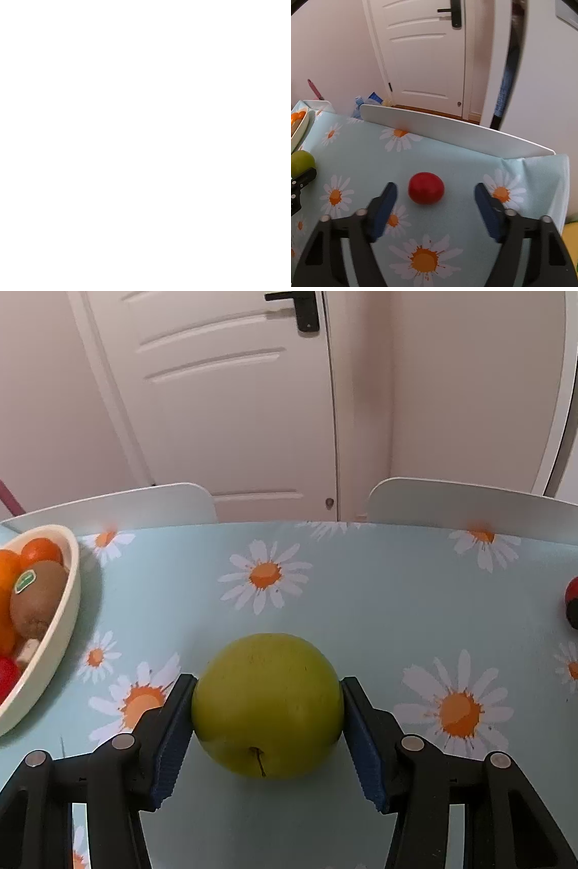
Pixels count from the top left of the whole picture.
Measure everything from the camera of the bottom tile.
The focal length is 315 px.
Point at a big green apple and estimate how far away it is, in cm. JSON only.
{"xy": [267, 703], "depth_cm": 8.6}
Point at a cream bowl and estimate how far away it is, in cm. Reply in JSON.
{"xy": [61, 616], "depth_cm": 14.6}
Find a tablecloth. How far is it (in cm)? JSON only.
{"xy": [374, 607], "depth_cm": 16.0}
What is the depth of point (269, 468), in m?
1.090
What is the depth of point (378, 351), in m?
0.665
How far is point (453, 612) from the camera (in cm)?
15.0
